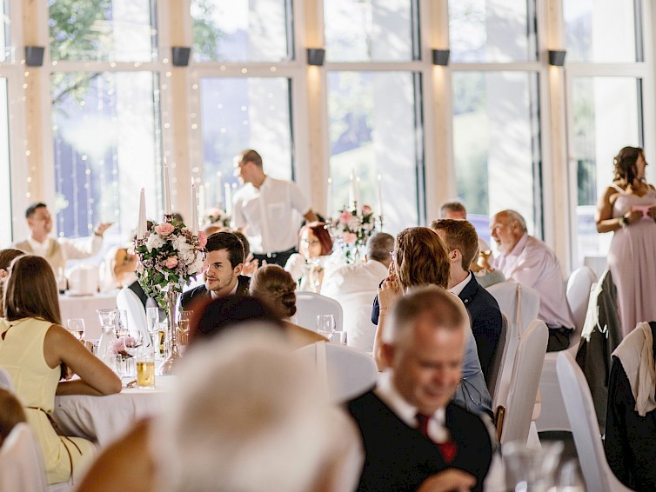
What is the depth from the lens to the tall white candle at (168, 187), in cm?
1045.5
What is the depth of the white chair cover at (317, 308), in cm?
1139.8
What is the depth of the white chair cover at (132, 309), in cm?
1243.1
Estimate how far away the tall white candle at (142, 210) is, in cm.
972.6
